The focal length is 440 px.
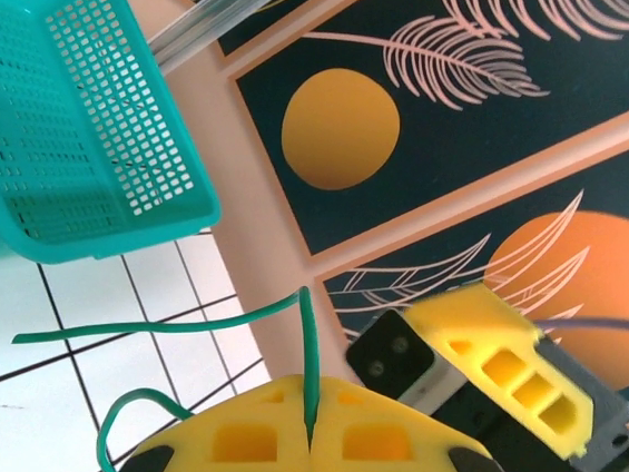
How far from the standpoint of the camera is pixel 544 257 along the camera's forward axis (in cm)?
57.0

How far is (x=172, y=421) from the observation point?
1.449ft

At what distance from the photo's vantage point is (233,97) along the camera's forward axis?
2.321 ft

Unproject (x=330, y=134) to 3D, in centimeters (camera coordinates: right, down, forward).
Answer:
(2.3, -15.2, 65.8)

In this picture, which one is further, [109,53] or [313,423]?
[109,53]

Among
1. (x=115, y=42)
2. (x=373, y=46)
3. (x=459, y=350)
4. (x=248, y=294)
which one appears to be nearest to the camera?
(x=459, y=350)

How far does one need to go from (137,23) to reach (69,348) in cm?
35.8

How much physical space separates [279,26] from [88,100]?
320 millimetres

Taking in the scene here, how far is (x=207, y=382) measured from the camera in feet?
1.688

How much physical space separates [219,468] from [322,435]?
1.6 cm

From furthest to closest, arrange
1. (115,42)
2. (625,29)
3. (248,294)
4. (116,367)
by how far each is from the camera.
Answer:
(248,294) → (625,29) → (115,42) → (116,367)

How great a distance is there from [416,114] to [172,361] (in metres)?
0.449

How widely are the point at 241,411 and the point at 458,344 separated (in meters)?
0.084

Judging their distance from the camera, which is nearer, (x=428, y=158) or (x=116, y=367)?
(x=116, y=367)

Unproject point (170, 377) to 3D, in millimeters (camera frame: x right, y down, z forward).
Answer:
(-154, 152, 465)

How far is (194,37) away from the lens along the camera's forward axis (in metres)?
0.703

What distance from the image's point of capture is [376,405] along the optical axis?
0.077 m

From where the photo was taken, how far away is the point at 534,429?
13.2 cm

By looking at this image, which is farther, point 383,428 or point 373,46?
point 373,46

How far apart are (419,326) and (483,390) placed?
0.089 feet

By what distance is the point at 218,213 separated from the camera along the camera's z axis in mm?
484

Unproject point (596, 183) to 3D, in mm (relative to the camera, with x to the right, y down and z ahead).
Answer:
(347, -65, 546)

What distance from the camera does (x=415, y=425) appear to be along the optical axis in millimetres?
71
